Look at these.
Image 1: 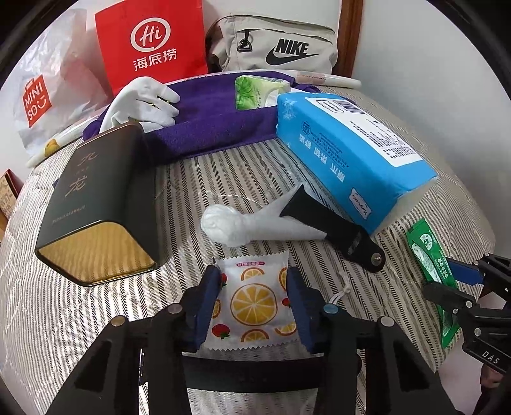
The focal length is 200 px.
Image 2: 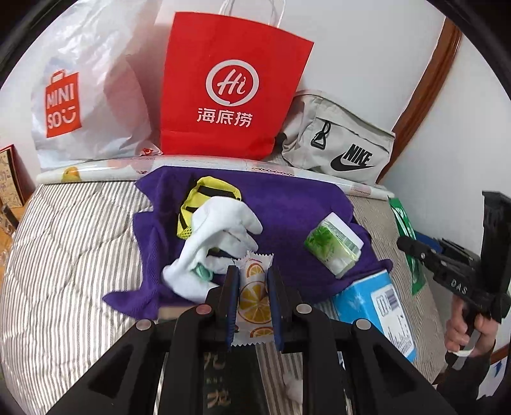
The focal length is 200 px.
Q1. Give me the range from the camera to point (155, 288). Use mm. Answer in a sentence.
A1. In camera coordinates, point (155, 288) has a depth of 160 millimetres.

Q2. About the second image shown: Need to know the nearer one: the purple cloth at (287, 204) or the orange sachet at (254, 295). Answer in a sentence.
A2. From the camera's viewpoint, the closer of the purple cloth at (287, 204) and the orange sachet at (254, 295) is the orange sachet.

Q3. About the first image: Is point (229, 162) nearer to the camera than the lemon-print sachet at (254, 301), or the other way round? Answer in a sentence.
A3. Weighing the lemon-print sachet at (254, 301) against point (229, 162) for camera distance, the nearer is the lemon-print sachet at (254, 301).

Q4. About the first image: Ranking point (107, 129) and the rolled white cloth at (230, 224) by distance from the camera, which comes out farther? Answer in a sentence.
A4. Out of point (107, 129) and the rolled white cloth at (230, 224), the one further from the camera is point (107, 129).

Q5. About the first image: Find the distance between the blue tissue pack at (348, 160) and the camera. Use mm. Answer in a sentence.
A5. The scene depth at the blue tissue pack at (348, 160) is 125 millimetres.

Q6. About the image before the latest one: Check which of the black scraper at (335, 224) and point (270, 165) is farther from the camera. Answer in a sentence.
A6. Comparing point (270, 165) and the black scraper at (335, 224), the more distant object is point (270, 165).

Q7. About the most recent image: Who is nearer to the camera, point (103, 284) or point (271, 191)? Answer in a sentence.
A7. Weighing point (103, 284) against point (271, 191) for camera distance, the nearer is point (103, 284).

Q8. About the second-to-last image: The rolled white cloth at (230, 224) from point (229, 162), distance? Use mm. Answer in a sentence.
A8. In the real scene, the rolled white cloth at (230, 224) and point (229, 162) are separated by 93 millimetres, point to point.

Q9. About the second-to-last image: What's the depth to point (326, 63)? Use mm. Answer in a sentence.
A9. By my estimate, point (326, 63) is 359 millimetres from the camera.

